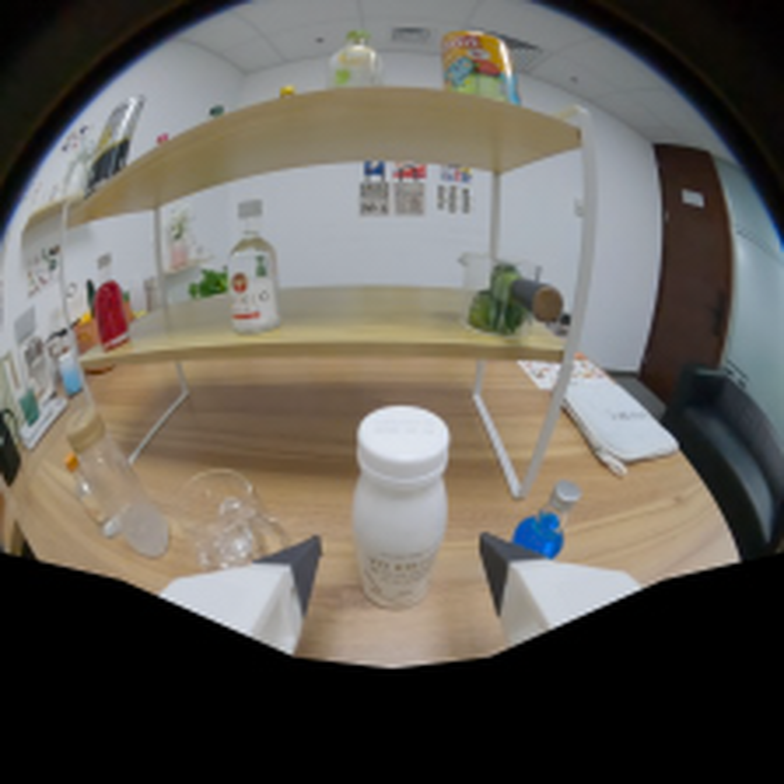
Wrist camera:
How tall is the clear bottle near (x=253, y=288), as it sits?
25.3 centimeters.
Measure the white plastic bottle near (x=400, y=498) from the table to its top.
15.3 centimeters.
